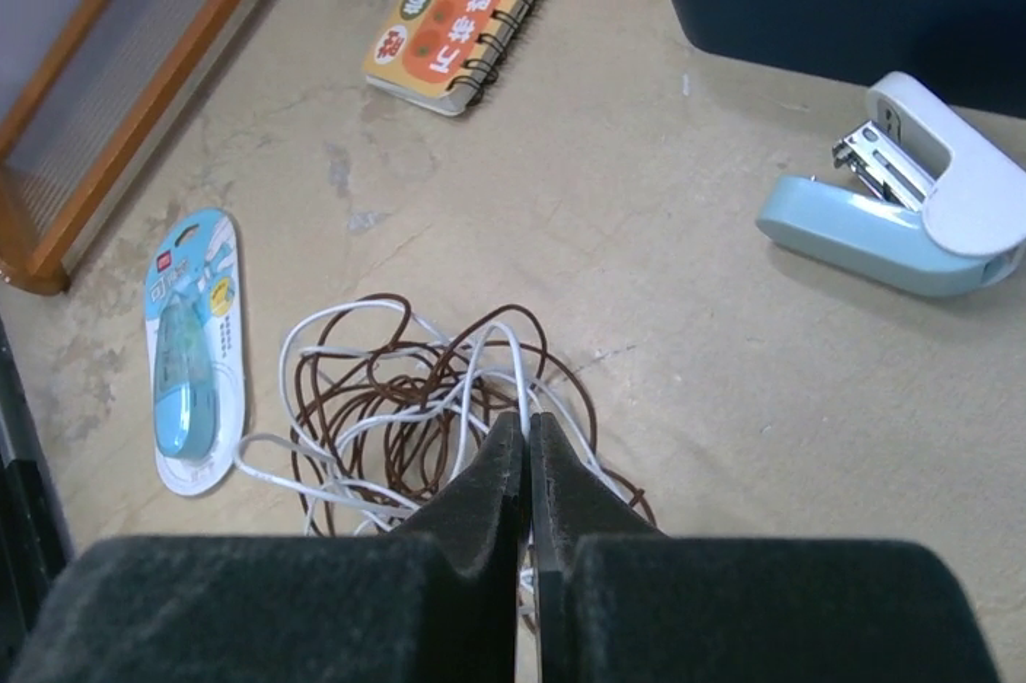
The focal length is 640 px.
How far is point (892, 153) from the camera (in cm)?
17.9
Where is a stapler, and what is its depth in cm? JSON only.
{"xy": [931, 236], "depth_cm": 16.4}
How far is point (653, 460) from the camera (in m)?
0.21
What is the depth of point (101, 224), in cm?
42.0
